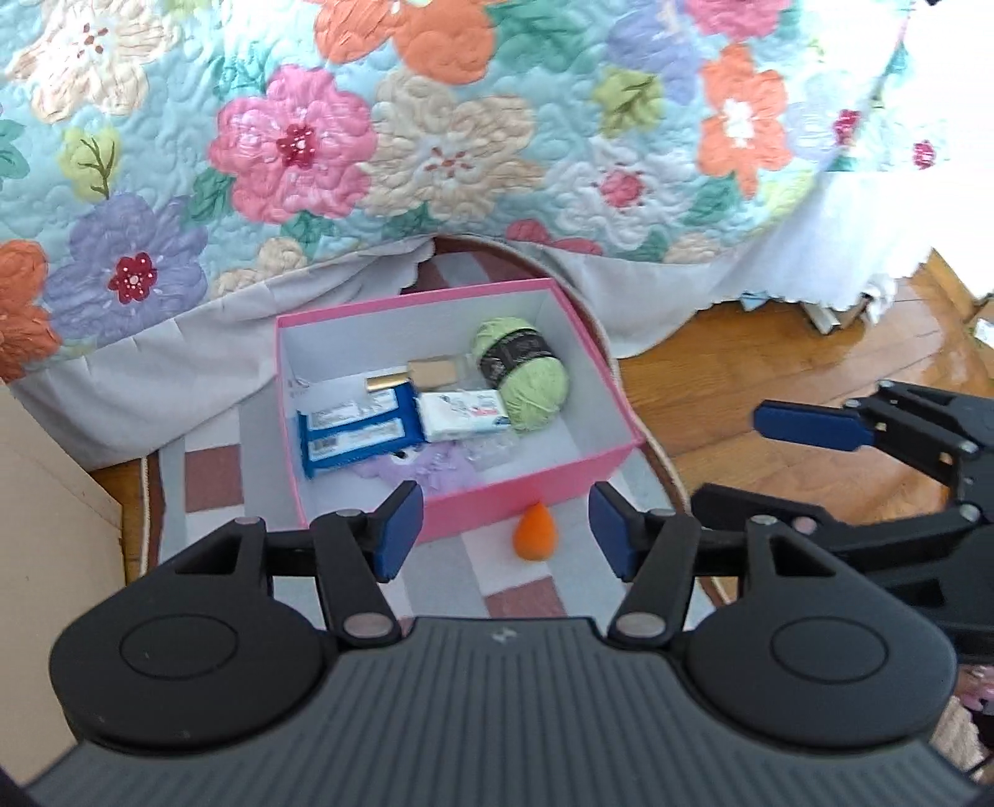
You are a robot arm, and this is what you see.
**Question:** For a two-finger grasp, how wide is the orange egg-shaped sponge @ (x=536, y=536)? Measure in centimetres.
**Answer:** 3.8

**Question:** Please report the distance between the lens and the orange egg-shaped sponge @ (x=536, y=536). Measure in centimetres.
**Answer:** 40.4

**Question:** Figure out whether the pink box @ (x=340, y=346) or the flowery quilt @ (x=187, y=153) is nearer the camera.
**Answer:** flowery quilt

